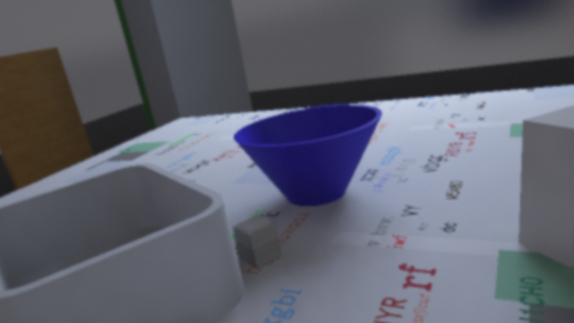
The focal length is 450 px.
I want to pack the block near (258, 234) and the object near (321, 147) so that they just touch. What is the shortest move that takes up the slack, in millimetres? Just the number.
51
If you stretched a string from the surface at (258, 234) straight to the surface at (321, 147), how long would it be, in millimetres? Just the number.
83
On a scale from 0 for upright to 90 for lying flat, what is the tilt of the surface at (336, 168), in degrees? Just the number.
30
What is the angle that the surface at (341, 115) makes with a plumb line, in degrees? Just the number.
29
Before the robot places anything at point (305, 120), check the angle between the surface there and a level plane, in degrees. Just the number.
61
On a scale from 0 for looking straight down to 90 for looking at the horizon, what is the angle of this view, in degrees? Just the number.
73
